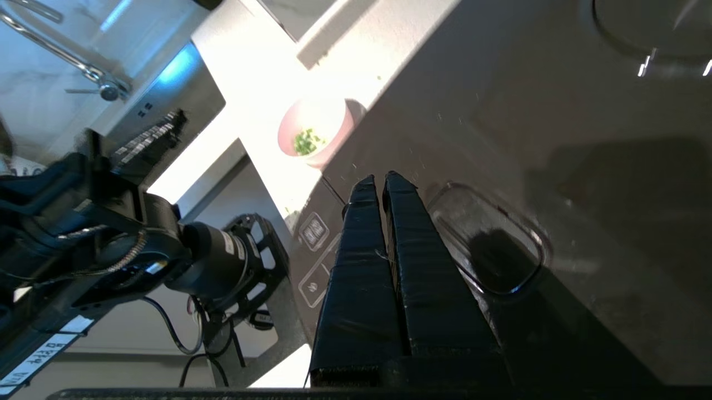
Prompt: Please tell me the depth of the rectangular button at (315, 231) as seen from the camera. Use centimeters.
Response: approx. 22.6cm

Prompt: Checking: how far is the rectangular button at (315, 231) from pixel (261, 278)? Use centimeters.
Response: approx. 28.2cm

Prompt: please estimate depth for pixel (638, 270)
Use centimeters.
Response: approx. 12.6cm

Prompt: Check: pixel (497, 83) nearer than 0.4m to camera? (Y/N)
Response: Y

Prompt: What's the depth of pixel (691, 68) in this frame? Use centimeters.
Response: approx. 13.4cm

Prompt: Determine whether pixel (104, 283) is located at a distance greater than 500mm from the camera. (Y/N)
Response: N

